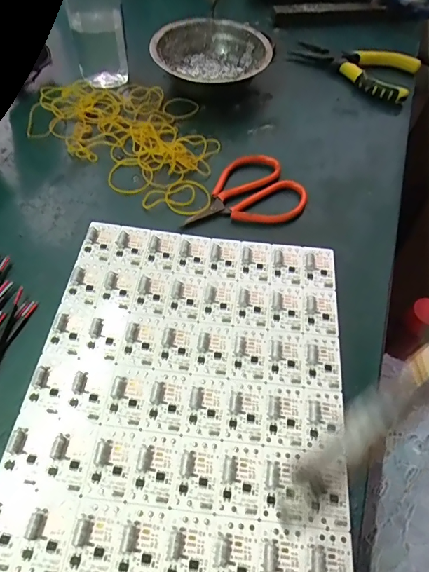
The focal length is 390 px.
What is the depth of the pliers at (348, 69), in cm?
43.5
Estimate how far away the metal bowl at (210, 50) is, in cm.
43.8
